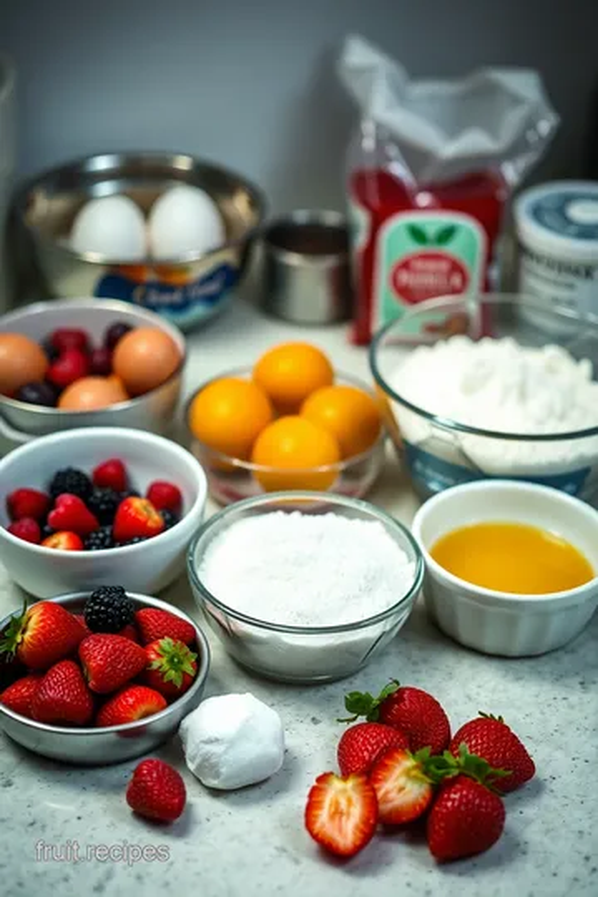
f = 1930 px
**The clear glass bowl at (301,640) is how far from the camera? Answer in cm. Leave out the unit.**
98.7

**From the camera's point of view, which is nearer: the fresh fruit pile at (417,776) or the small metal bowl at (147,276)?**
fresh fruit pile

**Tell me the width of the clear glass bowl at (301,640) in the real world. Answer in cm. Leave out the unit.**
11.3

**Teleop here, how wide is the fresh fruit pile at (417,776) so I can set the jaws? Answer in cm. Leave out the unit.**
10.6

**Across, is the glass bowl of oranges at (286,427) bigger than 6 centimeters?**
yes

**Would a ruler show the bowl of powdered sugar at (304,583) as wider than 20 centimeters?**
no

